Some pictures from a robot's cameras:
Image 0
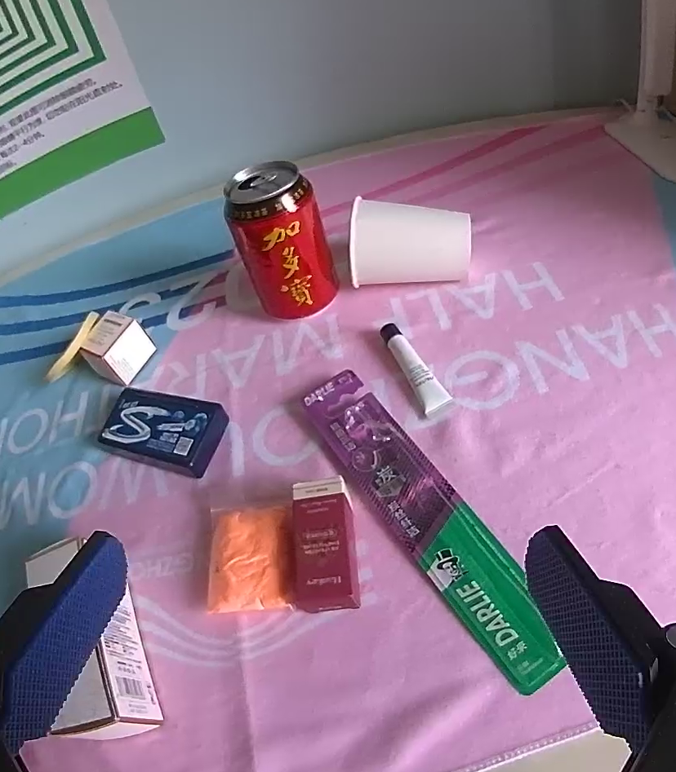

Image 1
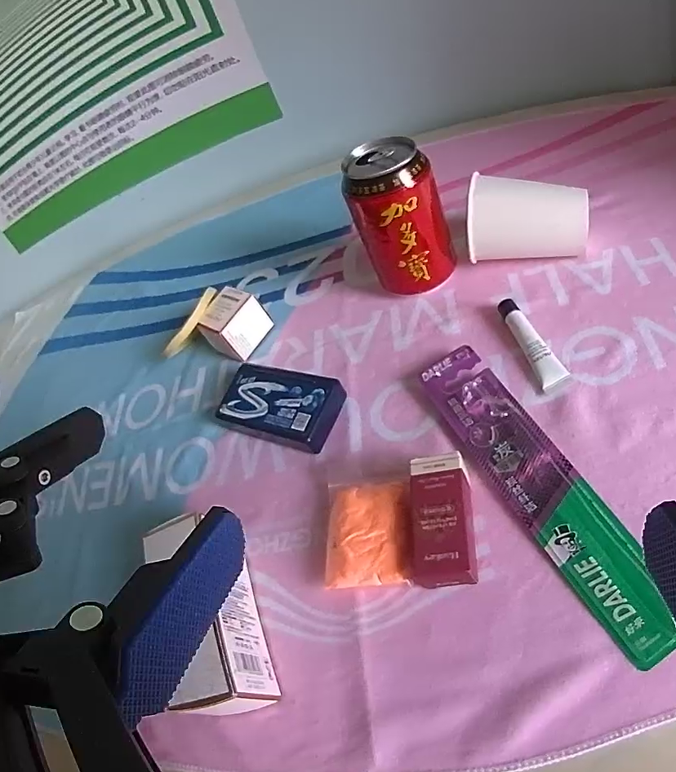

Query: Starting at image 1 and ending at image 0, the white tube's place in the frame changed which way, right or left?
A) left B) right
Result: A)
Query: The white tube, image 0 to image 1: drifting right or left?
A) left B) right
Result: B)
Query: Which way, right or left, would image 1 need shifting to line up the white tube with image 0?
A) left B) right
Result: A)
